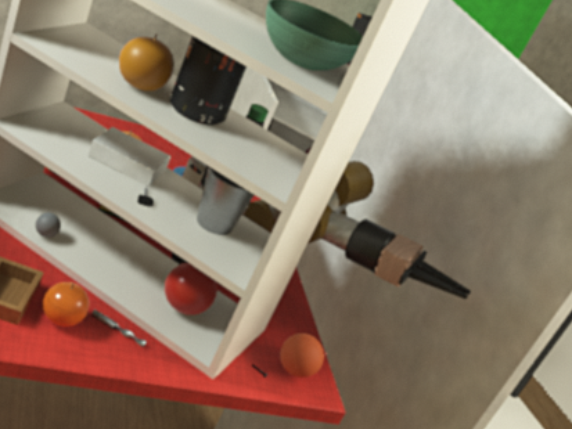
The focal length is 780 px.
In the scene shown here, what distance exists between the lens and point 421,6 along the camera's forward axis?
1003 mm

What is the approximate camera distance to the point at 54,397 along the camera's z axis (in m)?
2.218

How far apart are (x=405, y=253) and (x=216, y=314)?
12.25 inches

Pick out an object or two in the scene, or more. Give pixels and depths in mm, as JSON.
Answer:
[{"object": "ball", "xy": [47, 224], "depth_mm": 1215}, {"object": "box", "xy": [129, 155], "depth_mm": 1192}, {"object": "jar", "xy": [205, 83], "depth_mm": 1064}]

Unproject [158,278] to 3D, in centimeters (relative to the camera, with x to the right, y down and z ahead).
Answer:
(-20.6, 10.4, 126.7)

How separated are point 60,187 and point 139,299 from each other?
0.983 ft

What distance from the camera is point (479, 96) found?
1445 millimetres

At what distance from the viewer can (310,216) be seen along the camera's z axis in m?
1.118

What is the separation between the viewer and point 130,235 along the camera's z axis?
1335mm

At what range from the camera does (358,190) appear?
126.7cm

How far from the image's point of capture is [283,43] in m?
0.969

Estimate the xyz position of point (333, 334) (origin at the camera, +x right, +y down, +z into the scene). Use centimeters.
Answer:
(10.5, 26.9, 177.6)

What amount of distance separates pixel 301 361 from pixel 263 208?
29.8cm

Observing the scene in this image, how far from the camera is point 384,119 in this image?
1.771 metres
